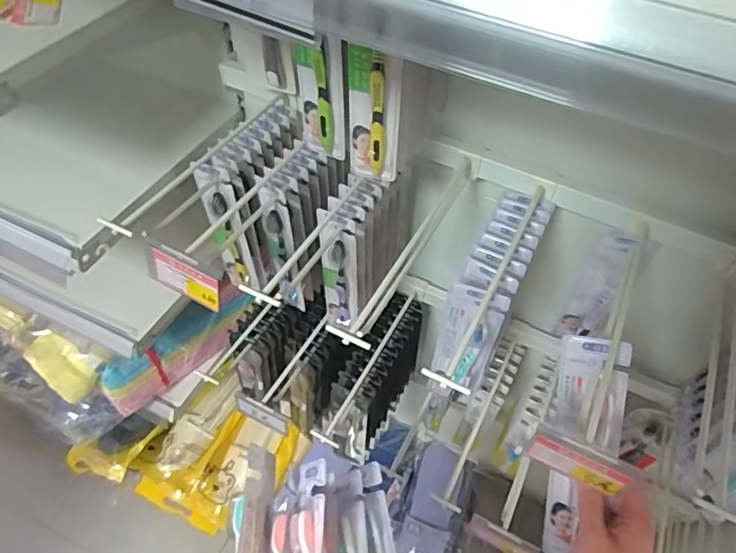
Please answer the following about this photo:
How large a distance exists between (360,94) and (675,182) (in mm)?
326

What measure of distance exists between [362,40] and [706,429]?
529 mm

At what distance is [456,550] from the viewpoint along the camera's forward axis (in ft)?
3.781

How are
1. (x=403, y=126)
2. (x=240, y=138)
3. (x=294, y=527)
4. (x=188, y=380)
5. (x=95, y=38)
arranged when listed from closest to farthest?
(x=294, y=527), (x=403, y=126), (x=95, y=38), (x=240, y=138), (x=188, y=380)

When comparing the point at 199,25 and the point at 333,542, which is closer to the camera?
the point at 333,542

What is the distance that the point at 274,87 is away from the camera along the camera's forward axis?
2.024 feet

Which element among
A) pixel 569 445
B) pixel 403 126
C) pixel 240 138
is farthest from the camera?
pixel 240 138

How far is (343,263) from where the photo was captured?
0.604 metres

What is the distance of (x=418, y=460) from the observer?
124.7 centimetres

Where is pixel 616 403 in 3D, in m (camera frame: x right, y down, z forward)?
(0.221, 0.113, 0.466)

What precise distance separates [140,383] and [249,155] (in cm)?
47.8

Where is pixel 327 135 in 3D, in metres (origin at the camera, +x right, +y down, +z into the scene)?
(-0.037, -0.132, 0.504)

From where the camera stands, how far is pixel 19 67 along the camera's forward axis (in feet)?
1.529

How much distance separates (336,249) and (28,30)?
1.112ft

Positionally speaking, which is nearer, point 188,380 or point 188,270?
point 188,270

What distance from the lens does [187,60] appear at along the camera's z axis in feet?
2.198

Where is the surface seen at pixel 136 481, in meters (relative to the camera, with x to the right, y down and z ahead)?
(-0.551, 0.490, 1.282)

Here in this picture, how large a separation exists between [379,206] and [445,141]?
10.5 centimetres

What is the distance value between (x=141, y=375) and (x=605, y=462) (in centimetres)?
74.8

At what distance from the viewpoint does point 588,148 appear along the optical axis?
559mm

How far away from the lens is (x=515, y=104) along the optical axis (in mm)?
569

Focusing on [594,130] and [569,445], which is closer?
[569,445]

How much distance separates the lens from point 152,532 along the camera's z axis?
4.278ft
